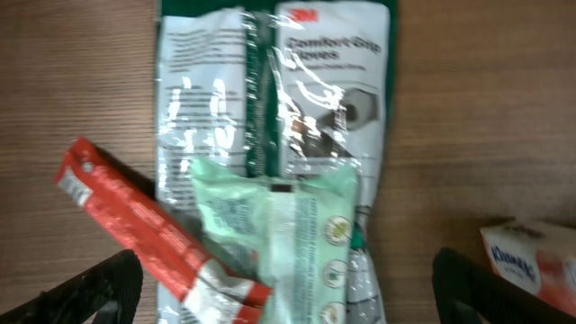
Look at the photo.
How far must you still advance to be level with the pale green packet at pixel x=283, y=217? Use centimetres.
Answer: 3.3 cm or so.
